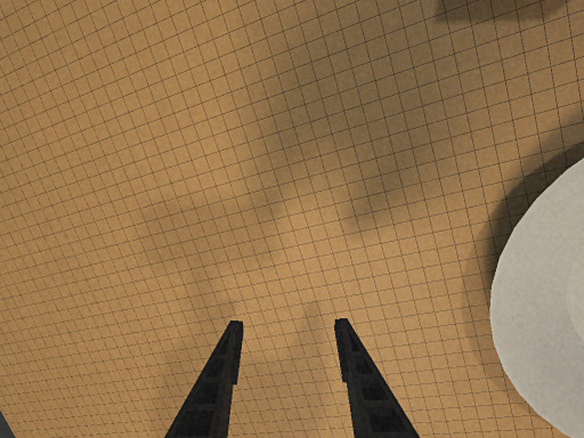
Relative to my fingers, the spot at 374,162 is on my right.
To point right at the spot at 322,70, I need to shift 16 mm to the right and 96 mm up.
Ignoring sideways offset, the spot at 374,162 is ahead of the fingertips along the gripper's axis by 51 mm.
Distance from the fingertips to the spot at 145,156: 124 mm.
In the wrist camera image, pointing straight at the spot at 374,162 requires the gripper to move up.
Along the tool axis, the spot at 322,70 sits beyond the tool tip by 65 mm.
